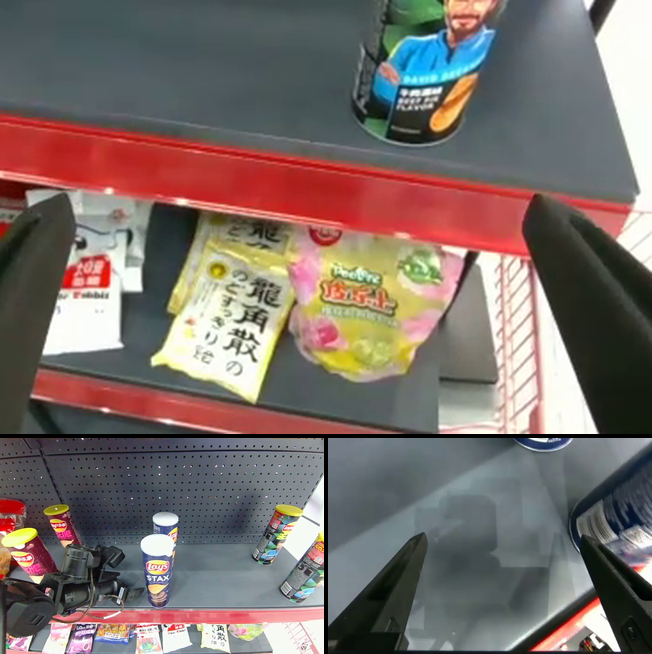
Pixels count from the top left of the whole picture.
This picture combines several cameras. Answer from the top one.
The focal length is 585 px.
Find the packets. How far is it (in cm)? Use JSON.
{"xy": [253, 299], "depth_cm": 72.2}
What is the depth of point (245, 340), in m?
0.69
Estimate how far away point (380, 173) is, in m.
0.33
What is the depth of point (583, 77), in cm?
36.9
